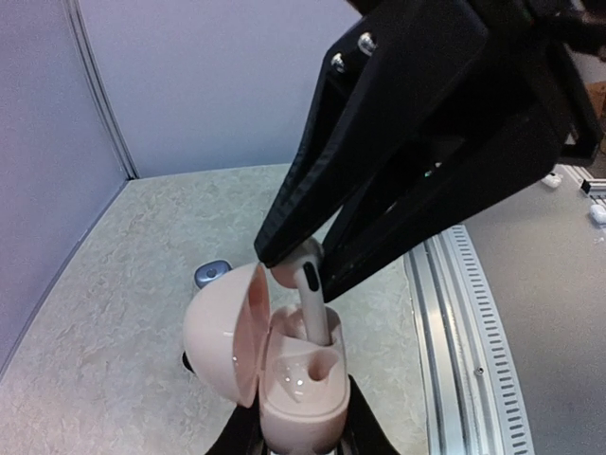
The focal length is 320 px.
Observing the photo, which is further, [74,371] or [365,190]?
[74,371]

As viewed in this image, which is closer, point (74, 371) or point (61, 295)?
point (74, 371)

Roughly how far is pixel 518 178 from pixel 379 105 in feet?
0.136

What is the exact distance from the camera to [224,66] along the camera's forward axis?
2.282 feet

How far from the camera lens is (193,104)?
2.510 ft

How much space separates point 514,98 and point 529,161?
1.6cm

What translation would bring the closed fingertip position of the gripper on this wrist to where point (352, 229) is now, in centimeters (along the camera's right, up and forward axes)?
(1.6, 5.1, 0.7)

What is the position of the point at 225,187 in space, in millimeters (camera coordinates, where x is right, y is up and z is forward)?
(-175, 84, 739)

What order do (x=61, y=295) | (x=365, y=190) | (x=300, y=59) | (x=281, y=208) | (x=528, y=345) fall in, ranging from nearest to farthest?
1. (x=281, y=208)
2. (x=365, y=190)
3. (x=528, y=345)
4. (x=61, y=295)
5. (x=300, y=59)

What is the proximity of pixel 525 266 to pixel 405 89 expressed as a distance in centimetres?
53.0

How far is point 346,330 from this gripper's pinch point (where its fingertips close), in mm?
344

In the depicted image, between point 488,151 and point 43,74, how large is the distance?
0.867m

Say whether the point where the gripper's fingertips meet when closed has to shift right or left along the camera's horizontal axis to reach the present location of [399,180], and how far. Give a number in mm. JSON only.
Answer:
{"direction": "right", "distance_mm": 34}

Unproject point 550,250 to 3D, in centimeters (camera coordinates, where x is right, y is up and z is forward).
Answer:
(44.6, -4.9, 45.6)

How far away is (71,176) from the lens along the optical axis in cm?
66.1

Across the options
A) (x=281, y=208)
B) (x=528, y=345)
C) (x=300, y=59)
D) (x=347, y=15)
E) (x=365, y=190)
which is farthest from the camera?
(x=300, y=59)

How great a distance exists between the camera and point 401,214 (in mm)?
78

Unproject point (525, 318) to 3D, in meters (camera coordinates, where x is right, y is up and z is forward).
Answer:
(0.325, -0.137, 0.376)

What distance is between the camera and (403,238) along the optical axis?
0.079 m

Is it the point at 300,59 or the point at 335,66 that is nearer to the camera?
the point at 335,66

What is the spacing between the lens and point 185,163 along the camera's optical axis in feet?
2.889

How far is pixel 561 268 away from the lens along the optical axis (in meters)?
0.424

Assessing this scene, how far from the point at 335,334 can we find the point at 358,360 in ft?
1.105

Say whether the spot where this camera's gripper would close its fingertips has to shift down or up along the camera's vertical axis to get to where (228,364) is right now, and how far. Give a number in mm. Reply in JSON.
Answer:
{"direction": "up", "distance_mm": 25}

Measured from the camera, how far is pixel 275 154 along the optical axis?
32.92 inches

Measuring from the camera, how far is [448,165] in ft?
0.245

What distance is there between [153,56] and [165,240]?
1.541ft
